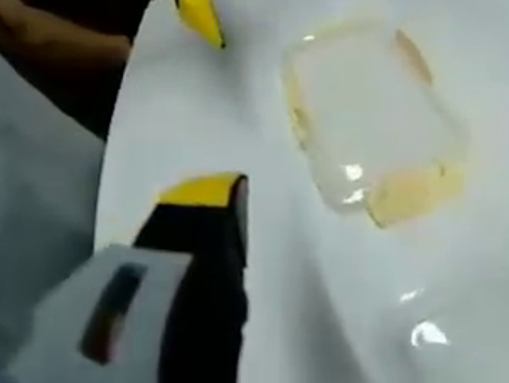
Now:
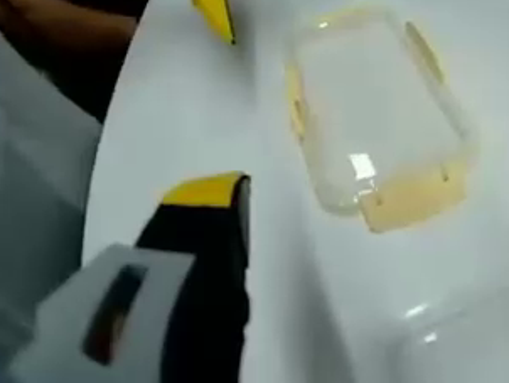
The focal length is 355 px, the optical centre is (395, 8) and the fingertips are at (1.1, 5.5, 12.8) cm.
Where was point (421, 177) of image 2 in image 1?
[420, 173]
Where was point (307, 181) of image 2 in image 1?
[310, 183]
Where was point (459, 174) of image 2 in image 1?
[455, 169]
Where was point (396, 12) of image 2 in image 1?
[386, 21]
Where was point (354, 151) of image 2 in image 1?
[353, 152]
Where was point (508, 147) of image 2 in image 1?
[501, 142]
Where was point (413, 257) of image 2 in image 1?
[416, 247]
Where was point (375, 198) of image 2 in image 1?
[377, 194]
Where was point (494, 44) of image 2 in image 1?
[482, 46]
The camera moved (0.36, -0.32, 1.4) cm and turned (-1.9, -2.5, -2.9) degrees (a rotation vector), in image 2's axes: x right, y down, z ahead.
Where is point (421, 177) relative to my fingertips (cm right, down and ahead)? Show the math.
Same point in image 1: (420, 173)
Lens distortion: noticeable, but triangulation still works here
Corrected for the turn = (420, 173) rotated by (1.9, 2.5, 2.9) degrees = (427, 161)
Disparity in y = 161 - 177 = -16 px
Pixels from centre = 161 - 8 = 153 px
Depth = (focal length · move down - pixels from centre · move ahead) / disparity = (355 · (-0.32) - 153 · 1.4) / (-16) = (-113.6 - 214.2) / (-16) = -327.8 / (-16) = 20.5 cm
Right of the camera ≈ 1.6 cm
Down from the camera ≈ 10.6 cm
Offset = (right, down, depth) - fingertips = (1.6, 10.6, 20.5) - (1.1, 5.5, 12.8) = (0.5, 5.1, 7.7) cm
Between the fingers? no
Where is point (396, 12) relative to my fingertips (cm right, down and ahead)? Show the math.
Same point in image 1: (386, 21)
Lens distortion: small
Corrected for the turn = (386, 21) rotated by (1.9, 2.5, 2.9) degrees = (401, 9)
Disparity in x = 401 - 396 = 5 px, too small to triangulate
Depth by eye ≈ 34.4 cm
Right of the camera = (x - centre x) · depth / focal length = (396 - 395) · 34.4 / 355 = 0.1 cm
Down from the camera = (y - centre y) · depth / focal length = (12 - 8) · 34.4 / 355 = 0.4 cm
Offset = (right, down, depth) - fingertips = (0.1, 0.4, 34.4) - (1.1, 5.5, 12.8) = (-1.0, -5.1, 21.6) cm
Between the fingers? no
